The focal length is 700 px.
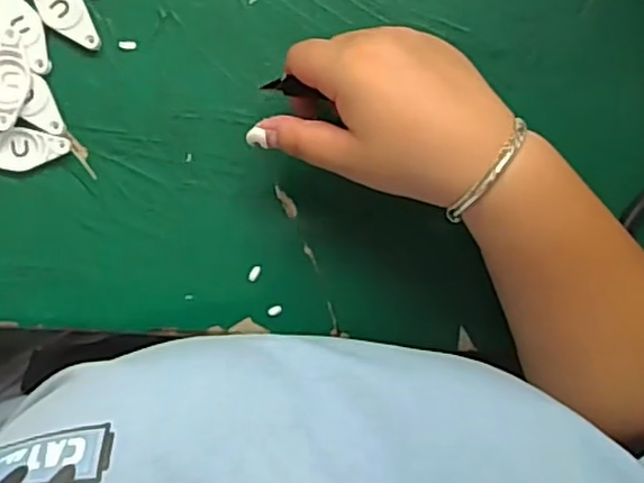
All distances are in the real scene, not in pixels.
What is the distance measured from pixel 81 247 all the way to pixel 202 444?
191 mm

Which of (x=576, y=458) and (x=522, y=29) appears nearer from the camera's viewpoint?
(x=576, y=458)

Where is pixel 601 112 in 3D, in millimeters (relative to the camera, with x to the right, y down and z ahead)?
(171, -79, 418)

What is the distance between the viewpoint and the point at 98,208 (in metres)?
0.406

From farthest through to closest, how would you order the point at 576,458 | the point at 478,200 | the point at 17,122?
the point at 17,122, the point at 478,200, the point at 576,458

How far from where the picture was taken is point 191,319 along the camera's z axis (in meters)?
0.419

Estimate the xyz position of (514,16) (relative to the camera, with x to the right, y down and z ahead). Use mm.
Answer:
(117, -137, 413)

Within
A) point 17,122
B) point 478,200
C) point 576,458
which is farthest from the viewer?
point 17,122

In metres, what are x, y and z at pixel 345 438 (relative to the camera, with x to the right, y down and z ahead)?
(0.009, 0.074, 0.274)

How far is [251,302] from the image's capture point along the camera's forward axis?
420 mm

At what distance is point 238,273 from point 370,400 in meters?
0.151

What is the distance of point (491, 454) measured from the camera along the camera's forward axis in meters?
0.270

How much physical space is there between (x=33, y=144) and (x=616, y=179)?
0.343 metres

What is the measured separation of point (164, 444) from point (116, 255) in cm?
17.6

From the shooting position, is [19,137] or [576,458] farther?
[19,137]

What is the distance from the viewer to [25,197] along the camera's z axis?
401 millimetres

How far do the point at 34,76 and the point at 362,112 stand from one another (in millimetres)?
186

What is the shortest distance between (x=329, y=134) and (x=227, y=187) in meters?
0.085

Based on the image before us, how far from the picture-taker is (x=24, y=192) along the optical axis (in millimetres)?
400

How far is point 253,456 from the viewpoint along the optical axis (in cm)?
25.8

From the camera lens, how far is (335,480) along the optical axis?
26.1 cm

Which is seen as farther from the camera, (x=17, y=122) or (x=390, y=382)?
(x=17, y=122)

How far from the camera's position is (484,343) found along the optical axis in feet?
1.408
